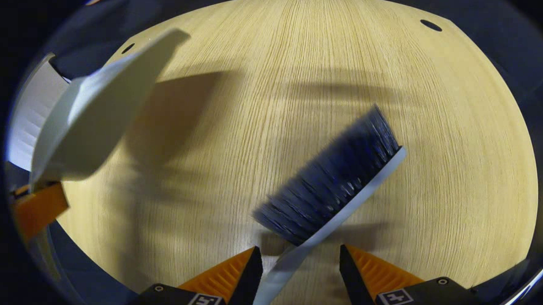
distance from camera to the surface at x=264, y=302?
0.115 m
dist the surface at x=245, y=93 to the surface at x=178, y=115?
0.084 m
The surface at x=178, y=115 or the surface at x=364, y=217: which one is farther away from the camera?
the surface at x=178, y=115
